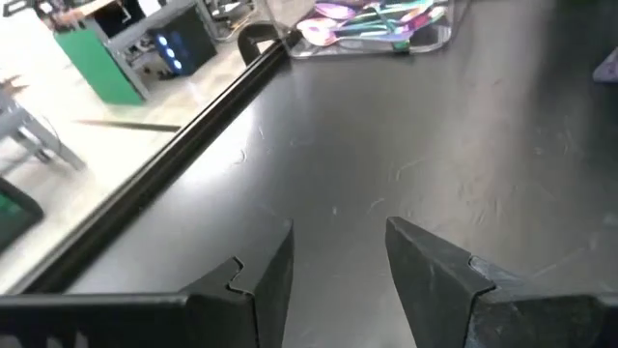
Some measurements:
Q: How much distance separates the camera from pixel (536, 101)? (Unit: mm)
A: I'd estimate 243 mm.
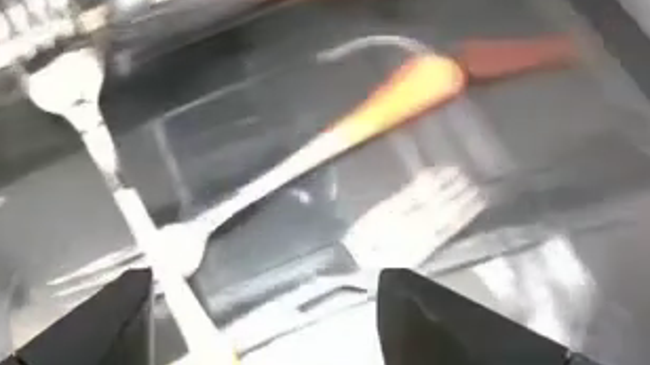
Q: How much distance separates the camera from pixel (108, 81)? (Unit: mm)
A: I'd estimate 275 mm.
